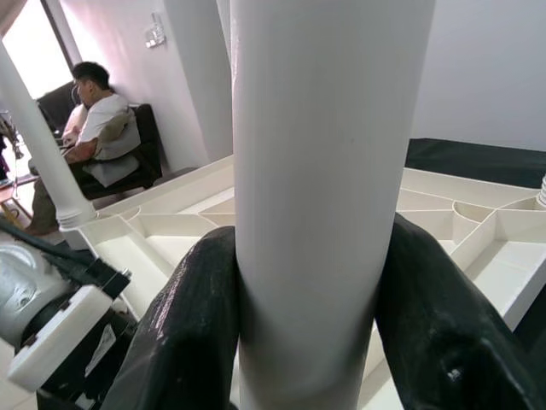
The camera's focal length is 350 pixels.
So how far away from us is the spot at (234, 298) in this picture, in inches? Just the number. 2.8
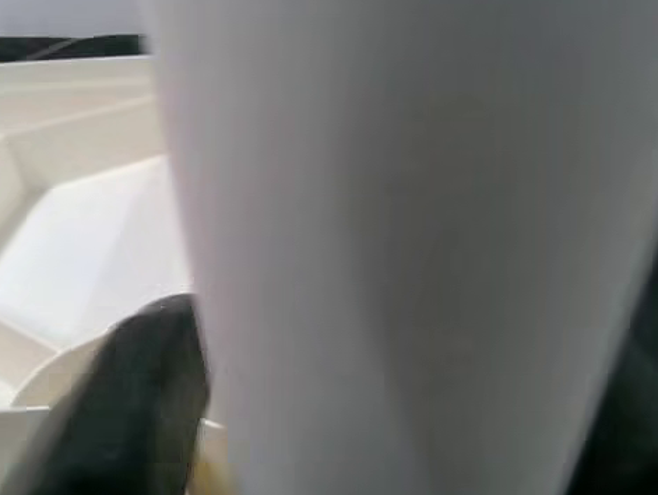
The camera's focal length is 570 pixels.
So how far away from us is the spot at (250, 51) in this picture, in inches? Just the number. 1.8
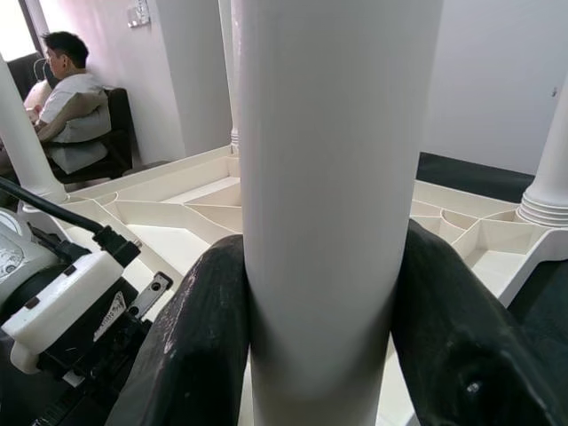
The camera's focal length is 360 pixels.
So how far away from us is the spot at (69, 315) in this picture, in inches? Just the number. 6.3
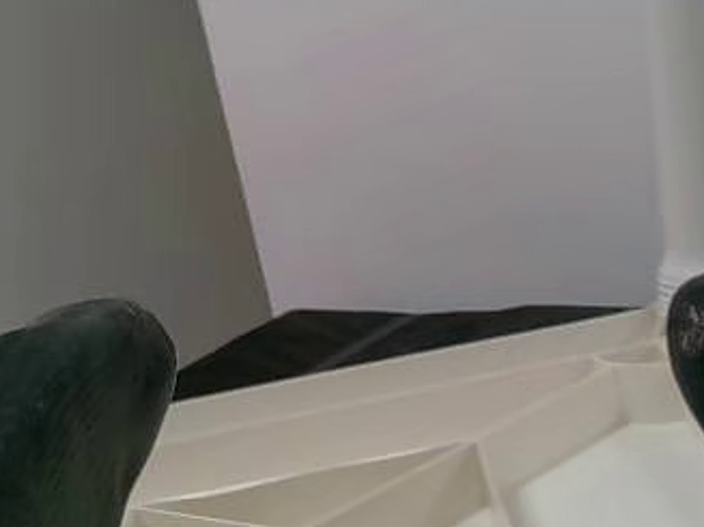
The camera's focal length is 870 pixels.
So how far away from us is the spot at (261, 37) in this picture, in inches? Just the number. 33.3
